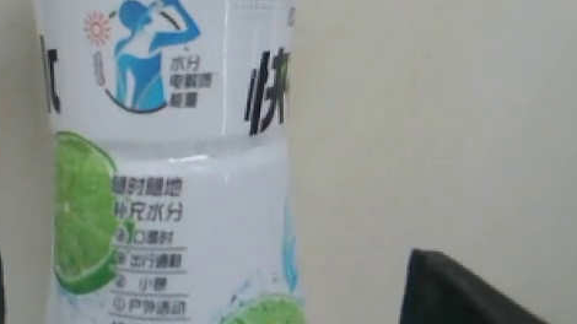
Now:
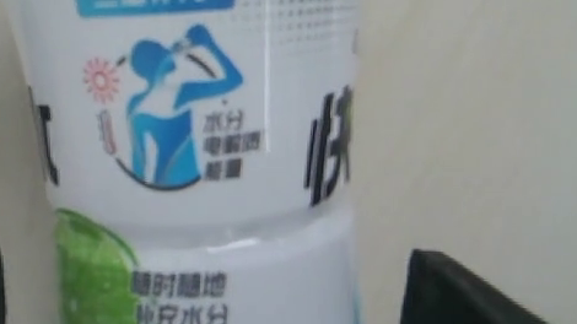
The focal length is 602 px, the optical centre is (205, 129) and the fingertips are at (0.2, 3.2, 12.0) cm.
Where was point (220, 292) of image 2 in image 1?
[177, 192]
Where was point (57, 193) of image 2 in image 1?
[58, 119]
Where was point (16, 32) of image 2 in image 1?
out of view
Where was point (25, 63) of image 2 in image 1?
[39, 17]
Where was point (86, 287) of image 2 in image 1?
[77, 191]
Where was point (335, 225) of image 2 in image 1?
[271, 153]
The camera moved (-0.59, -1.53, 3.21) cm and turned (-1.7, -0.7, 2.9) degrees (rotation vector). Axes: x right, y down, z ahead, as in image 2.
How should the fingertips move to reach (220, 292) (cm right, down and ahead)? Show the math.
In image 1: (177, 192)
Lens distortion: small
Without the rotation = (177, 192) rotated by (1.7, 0.7, -2.9) degrees = (187, 175)
Parallax in y = 175 − 292 = -117 px
Pixels from centre = 175 − 129 = 46 px
Depth = (focal length × move down − pixels from centre × move ahead) ÷ parallax = (602 × (-1.53) − 46 × 3.21) ÷ (-117) = (-921.06 − 147.66) ÷ (-117) = -1068.72 ÷ (-117) = 9.1 cm
Right of the camera = (x − centre x) × depth ÷ focal length = (220 − 205) × 9.1 ÷ 602 = 0.2 cm
Down from the camera = (y − centre y) × depth ÷ focal length = (292 − 129) × 9.1 ÷ 602 = 2.5 cm
Offset = (right, down, depth) − fingertips = (0.2, 2.5, 9.1) − (0.2, 3.2, 12.0) = (0.0, -0.7, -2.9) cm
Would closing now pinch that exact spot? maybe
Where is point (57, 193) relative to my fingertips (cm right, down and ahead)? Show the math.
In image 1: (58, 119)
Lens distortion: small
Without the rotation = (58, 119) rotated by (1.7, 0.7, -2.9) degrees = (65, 108)
Parallax in y = 108 − 193 = -85 px
Pixels from centre = 108 − 129 = -21 px
Depth = (focal length × move down − pixels from centre × move ahead) ÷ parallax = (602 × (-1.53) − (-21) × 3.21) ÷ (-85) = (-921.06 − (-67.41)) ÷ (-85) = -853.65 ÷ (-85) = 10.0 cm
Right of the camera = (x − centre x) × depth ÷ focal length = (57 − 205) × 10.0 ÷ 602 = -2.5 cm
Down from the camera = (y − centre y) × depth ÷ focal length = (193 − 129) × 10.0 ÷ 602 = 1.1 cm
Offset = (right, down, depth) − fingertips = (-2.5, 1.1, 10.0) − (0.2, 3.2, 12.0) = (-2.7, -2.1, -2.0) cm
Would closing now pinch that exact spot? no
